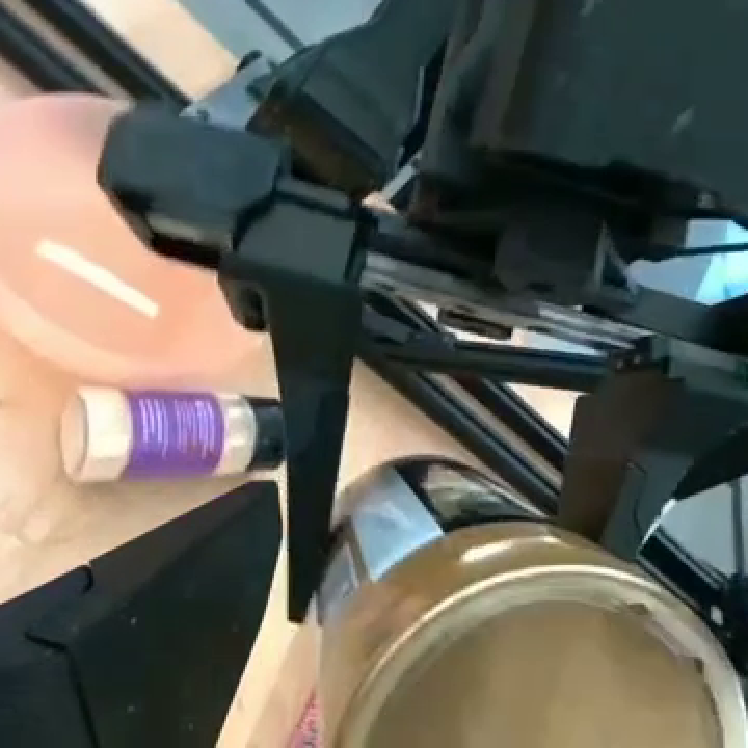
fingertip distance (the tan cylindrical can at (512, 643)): 2.4 centimeters.
